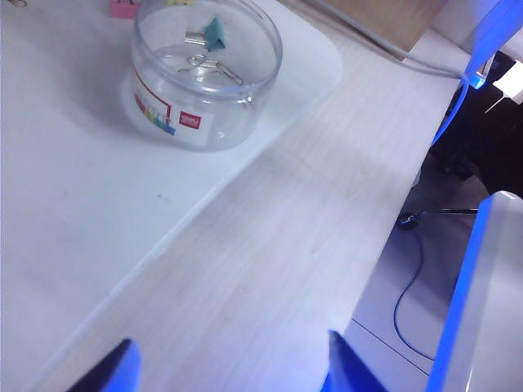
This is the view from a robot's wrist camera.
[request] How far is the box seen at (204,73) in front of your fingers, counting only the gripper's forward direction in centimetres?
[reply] 25.8
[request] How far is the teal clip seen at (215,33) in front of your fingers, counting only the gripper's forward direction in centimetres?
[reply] 28.5
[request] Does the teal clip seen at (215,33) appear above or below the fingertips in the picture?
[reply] above
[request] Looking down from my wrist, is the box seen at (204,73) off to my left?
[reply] yep
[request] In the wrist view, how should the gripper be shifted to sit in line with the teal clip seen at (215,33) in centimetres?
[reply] 3.9 left, 4.7 up
